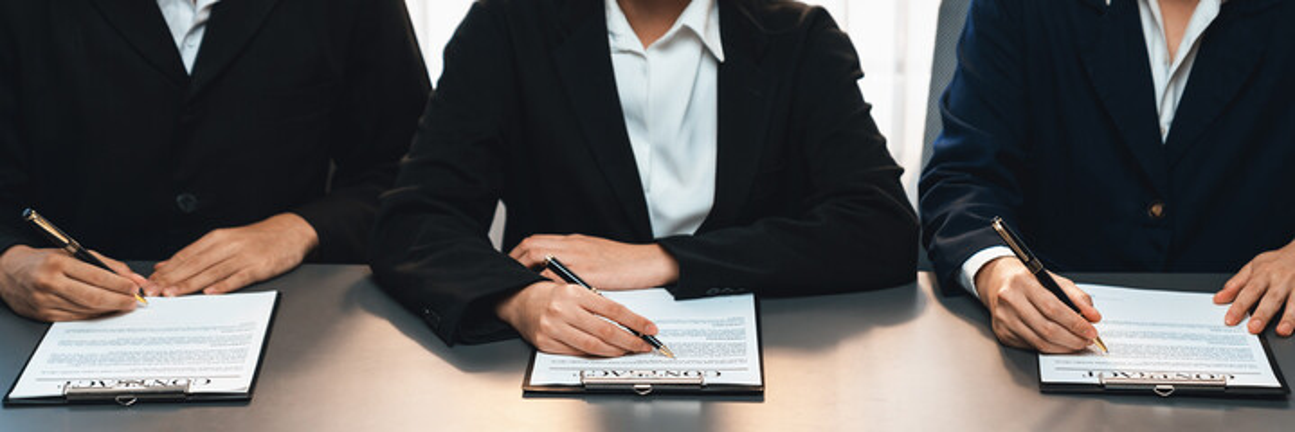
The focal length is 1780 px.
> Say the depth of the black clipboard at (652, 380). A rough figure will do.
1.5 metres.
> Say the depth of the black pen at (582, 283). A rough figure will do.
1.7 metres.
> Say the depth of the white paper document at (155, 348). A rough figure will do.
1.6 metres.
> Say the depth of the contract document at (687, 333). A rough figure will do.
1.6 metres.
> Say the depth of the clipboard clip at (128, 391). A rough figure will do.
1.5 metres.
